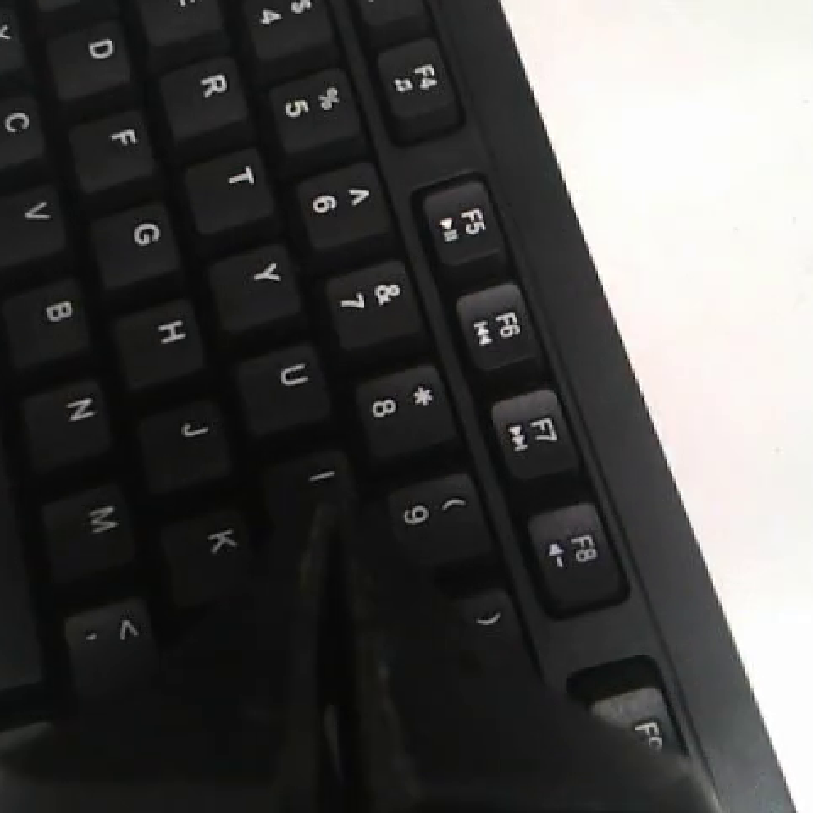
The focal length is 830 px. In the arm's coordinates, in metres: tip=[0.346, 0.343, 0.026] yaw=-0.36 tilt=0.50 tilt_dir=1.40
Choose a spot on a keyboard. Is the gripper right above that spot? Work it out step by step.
Keyboard: pixel (122, 237)
Going straight down, the gripper lands at: (340, 592)
Offset right in the image ≈ -0.041 m
Offset up in the image ≈ 0.061 m
Image right, in the arm's axes = (cos(yaw), sin(yaw)) = (cos(-0.36), sin(-0.36)) = (0.936, -0.352)
Image up, in the arm's axes = (-sin(yaw), cos(yaw)) = (0.352, 0.936)
Move = offset right × image right + offset up × image up = -0.041 × (0.936, -0.352) + 0.061 × (0.352, 0.936) = (-0.017, 0.072) m
Goal = tip + move = (0.346, 0.343) + (-0.017, 0.072) = (0.329, 0.415) m
Length of the move = √((-0.017)² + 0.072²) = 0.074 m
Lined up (within 0.02 m)? 0.074 ≥ 0.02, so no
